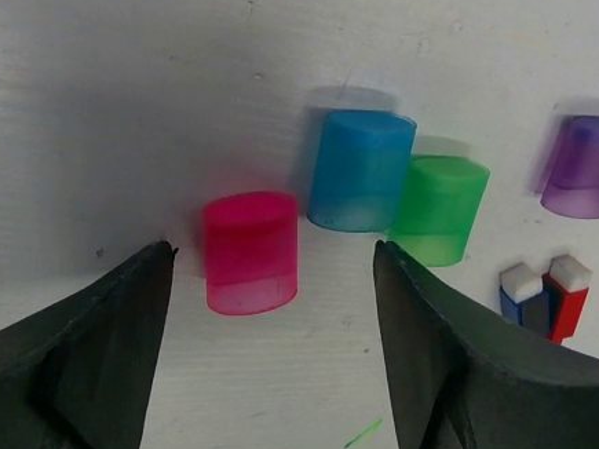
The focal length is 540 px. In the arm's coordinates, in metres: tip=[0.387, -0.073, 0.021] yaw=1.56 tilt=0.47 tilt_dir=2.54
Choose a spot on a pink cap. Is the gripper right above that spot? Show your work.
Pink cap: pixel (248, 229)
Spot straight below the gripper: (275, 250)
Offset right in the picture ≈ -0.008 m
Offset up in the picture ≈ 0.009 m
Picture right, in the arm's axes = (cos(yaw), sin(yaw)) = (cos(1.56), sin(1.56)) = (0.011, 1.000)
Picture up, in the arm's axes = (-sin(yaw), cos(yaw)) = (-1.000, 0.011)
Move = offset right × picture right + offset up × picture up = -0.008 × (0.011, 1.000) + 0.009 × (-1.000, 0.011) = (-0.009, -0.008) m
New position = tip + move = (0.387, -0.073) + (-0.009, -0.008) = (0.378, -0.081) m
Length of the move = √((-0.009)² + (-0.008)²) = 0.012 m
Lined up (within 0.02 m)? 0.012 < 0.02, so yes
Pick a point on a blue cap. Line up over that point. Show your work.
Blue cap: pixel (361, 167)
Spot straight below the gripper: (275, 250)
Offset right in the picture ≈ 0.023 m
Offset up in the picture ≈ 0.024 m
Picture right, in the arm's axes = (cos(yaw), sin(yaw)) = (cos(1.56), sin(1.56)) = (0.011, 1.000)
Picture up, in the arm's axes = (-sin(yaw), cos(yaw)) = (-1.000, 0.011)
Move = offset right × picture right + offset up × picture up = 0.023 × (0.011, 1.000) + 0.024 × (-1.000, 0.011) = (-0.024, 0.023) m
New position = tip + move = (0.387, -0.073) + (-0.024, 0.023) = (0.363, -0.050) m
Length of the move = √((-0.024)² + 0.023²) = 0.033 m
Lined up to begin with (within 0.02 m)? 0.033 ≥ 0.02, so no
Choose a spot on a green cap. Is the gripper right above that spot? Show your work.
Green cap: pixel (444, 188)
Spot straight below the gripper: (275, 250)
Offset right in the picture ≈ 0.049 m
Offset up in the picture ≈ 0.014 m
Picture right, in the arm's axes = (cos(yaw), sin(yaw)) = (cos(1.56), sin(1.56)) = (0.011, 1.000)
Picture up, in the arm's axes = (-sin(yaw), cos(yaw)) = (-1.000, 0.011)
Move = offset right × picture right + offset up × picture up = 0.049 × (0.011, 1.000) + 0.014 × (-1.000, 0.011) = (-0.013, 0.049) m
New position = tip + move = (0.387, -0.073) + (-0.013, 0.049) = (0.374, -0.024) m
Length of the move = √((-0.013)² + 0.049²) = 0.051 m
Lined up (within 0.02 m)? 0.051 ≥ 0.02, so no
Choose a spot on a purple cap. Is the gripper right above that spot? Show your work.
Purple cap: pixel (596, 146)
Spot straight below the gripper: (275, 250)
Offset right in the picture ≈ 0.101 m
Offset up in the picture ≈ 0.020 m
Picture right, in the arm's axes = (cos(yaw), sin(yaw)) = (cos(1.56), sin(1.56)) = (0.011, 1.000)
Picture up, in the arm's axes = (-sin(yaw), cos(yaw)) = (-1.000, 0.011)
Move = offset right × picture right + offset up × picture up = 0.101 × (0.011, 1.000) + 0.020 × (-1.000, 0.011) = (-0.019, 0.101) m
New position = tip + move = (0.387, -0.073) + (-0.019, 0.101) = (0.368, 0.028) m
Length of the move = √((-0.019)² + 0.101²) = 0.103 m
Lined up (within 0.02 m)? 0.103 ≥ 0.02, so no
